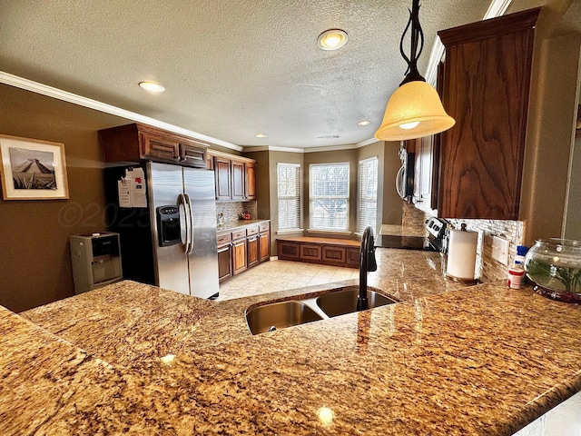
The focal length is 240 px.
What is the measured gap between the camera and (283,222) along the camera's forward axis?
18.0 ft

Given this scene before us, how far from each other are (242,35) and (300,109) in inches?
56.0

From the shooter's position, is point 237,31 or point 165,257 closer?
point 237,31

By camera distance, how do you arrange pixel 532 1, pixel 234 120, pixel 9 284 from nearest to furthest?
1. pixel 532 1
2. pixel 9 284
3. pixel 234 120

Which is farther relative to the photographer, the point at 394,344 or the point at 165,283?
the point at 165,283

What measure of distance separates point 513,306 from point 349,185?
176 inches

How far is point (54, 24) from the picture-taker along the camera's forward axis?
4.80ft

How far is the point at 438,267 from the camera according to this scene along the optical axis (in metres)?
1.86

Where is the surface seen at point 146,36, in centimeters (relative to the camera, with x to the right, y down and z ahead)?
(-95, -119, 158)

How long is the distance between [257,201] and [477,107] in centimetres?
457

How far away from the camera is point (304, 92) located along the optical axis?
96.0 inches

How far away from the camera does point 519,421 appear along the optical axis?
0.41 meters

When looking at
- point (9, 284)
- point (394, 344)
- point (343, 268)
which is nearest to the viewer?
point (394, 344)

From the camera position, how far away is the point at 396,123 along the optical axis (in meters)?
0.95

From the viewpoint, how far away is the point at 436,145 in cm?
133

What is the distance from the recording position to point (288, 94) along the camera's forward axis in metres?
2.51

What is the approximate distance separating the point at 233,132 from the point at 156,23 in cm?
253

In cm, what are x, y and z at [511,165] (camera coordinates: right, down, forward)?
(102, -24, 111)

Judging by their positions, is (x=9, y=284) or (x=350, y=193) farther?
(x=350, y=193)

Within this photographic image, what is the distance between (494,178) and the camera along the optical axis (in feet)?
3.73

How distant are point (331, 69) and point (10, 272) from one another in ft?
10.8

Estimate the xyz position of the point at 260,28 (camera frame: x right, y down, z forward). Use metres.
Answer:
(-0.19, -1.20, 1.52)

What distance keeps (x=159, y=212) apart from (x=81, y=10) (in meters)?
1.70
